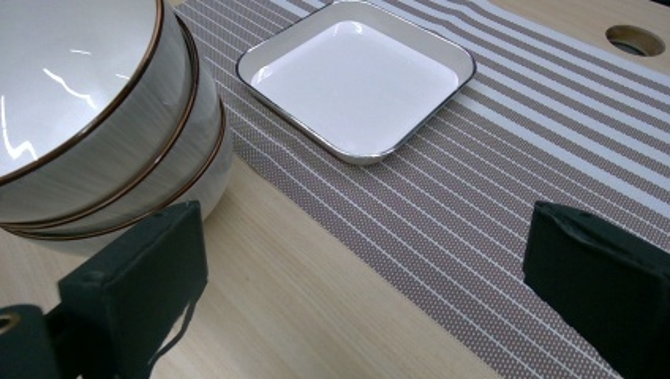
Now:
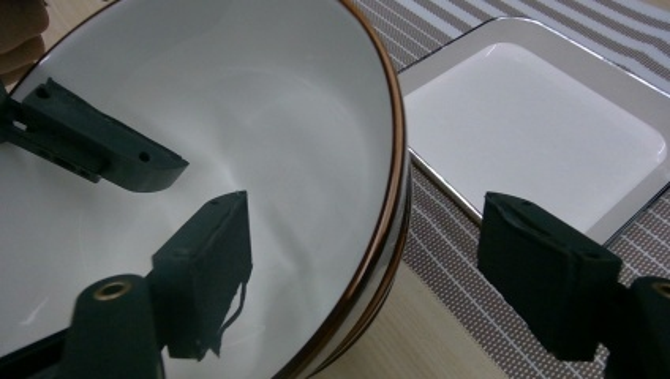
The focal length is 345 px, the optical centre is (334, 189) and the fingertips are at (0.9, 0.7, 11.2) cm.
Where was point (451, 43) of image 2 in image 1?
[300, 21]
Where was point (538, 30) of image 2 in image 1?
[367, 8]
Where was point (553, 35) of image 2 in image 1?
[378, 10]
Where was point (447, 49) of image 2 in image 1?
[298, 26]
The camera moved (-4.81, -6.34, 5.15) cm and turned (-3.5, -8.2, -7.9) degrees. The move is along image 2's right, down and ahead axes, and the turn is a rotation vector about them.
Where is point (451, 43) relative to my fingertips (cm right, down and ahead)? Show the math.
Match in image 1: (300, 21)
Lens distortion: small
With the camera's turn undone = (300, 21) rotated by (3.5, 8.2, 7.9) degrees = (375, -6)
Parallax in x = 375 − 451 = -76 px
Pixels from centre = 375 − 334 = 41 px
Depth = (focal length × move right − pixels from centre × move ahead) ÷ parallax = (345 × (-4.81) − 41 × 5.15) ÷ (-76) = (-1659.45 − 211.15) ÷ (-76) = -1870.6 ÷ (-76) = 24.6 cm
Right of the camera = (x − centre x) × depth ÷ focal length = (451 − 334) × 24.6 ÷ 345 = 8.3 cm
Down from the camera = (y − centre y) × depth ÷ focal length = (43 − 189) × 24.6 ÷ 345 = -10.4 cm
From the fingertips = (right, down, depth) − fingertips = (8.3, -10.4, 24.6) − (0.9, 0.7, 11.2) = (7.4, -11.1, 13.4) cm
Between the fingers? no
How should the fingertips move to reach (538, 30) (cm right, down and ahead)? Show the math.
Match in image 1: (367, 8)
Lens distortion: small
With the camera's turn undone = (367, 8) rotated by (3.5, 8.2, 7.9) degrees = (448, -16)
Parallax in x = 448 − 538 = -90 px
Pixels from centre = 448 − 334 = 114 px
Depth = (focal length × move right − pixels from centre × move ahead) ÷ parallax = (345 × (-4.81) − 114 × 5.15) ÷ (-90) = (-1659.45 − 587.1) ÷ (-90) = -2246.55 ÷ (-90) = 25.0 cm
Right of the camera = (x − centre x) × depth ÷ focal length = (538 − 334) × 25.0 ÷ 345 = 14.8 cm
Down from the camera = (y − centre y) × depth ÷ focal length = (30 − 189) × 25.0 ÷ 345 = -11.5 cm
From the fingertips = (right, down, depth) − fingertips = (14.8, -11.5, 25.0) − (0.9, 0.7, 11.2) = (13.9, -12.2, 13.8) cm
Between the fingers? no
